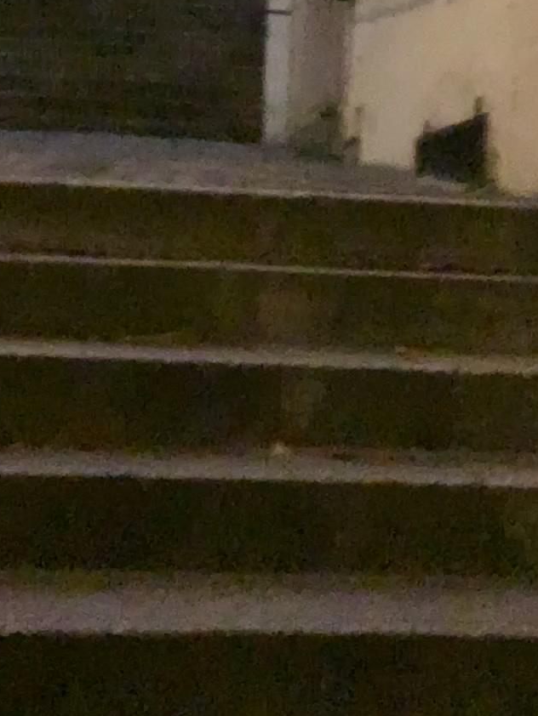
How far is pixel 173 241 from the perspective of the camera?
303cm

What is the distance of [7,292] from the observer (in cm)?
277

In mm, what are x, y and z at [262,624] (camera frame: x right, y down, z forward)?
(-8, 372, 1963)

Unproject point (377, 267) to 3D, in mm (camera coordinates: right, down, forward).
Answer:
(238, -198, 2988)

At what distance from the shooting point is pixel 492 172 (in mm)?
4227

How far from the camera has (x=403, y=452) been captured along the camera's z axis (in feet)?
7.93

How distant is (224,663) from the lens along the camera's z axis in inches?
77.8

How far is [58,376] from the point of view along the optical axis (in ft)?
8.31

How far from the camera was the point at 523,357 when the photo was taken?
2663 mm

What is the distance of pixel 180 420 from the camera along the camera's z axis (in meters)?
2.46

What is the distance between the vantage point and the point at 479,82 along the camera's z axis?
4456mm

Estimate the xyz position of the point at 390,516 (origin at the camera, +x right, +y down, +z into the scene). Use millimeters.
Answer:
(202, 261, 2298)
